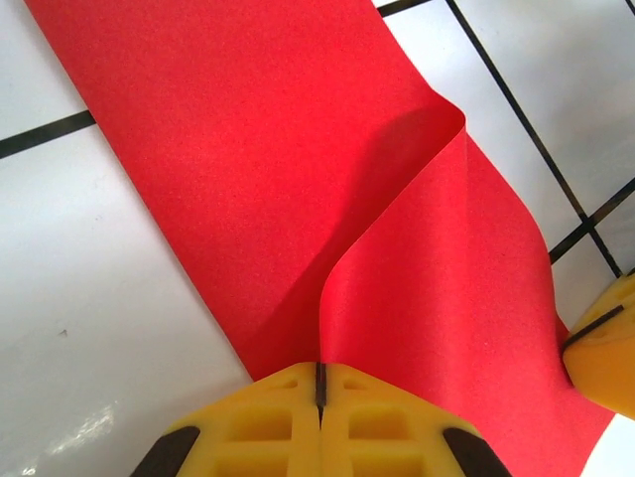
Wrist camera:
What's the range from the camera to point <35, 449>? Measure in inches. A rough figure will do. 3
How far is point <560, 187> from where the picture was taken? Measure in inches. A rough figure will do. 6
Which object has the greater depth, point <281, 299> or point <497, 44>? point <497, 44>
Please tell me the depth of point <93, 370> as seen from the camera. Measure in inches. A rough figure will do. 3
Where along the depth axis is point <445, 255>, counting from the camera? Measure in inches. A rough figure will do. 4
